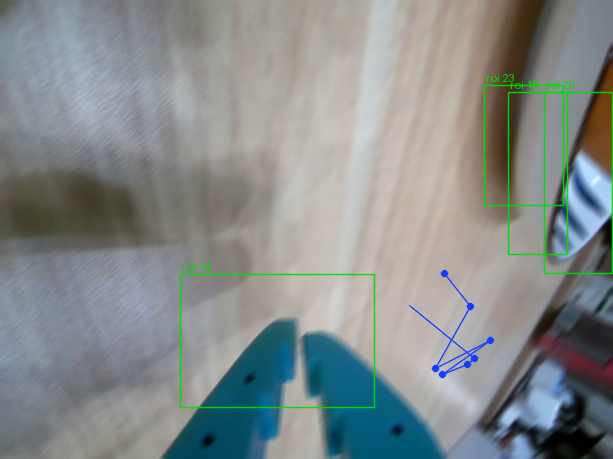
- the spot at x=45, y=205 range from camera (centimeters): 8.9
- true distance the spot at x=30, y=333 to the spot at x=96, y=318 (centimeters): 1.8
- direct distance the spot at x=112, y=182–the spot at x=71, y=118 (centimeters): 1.9
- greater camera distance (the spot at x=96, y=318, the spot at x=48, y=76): spot at x=96, y=318
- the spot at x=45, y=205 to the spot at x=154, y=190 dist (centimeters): 2.8
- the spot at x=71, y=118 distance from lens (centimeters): 8.4
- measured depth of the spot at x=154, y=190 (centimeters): 10.3
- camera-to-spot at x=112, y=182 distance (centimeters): 9.6
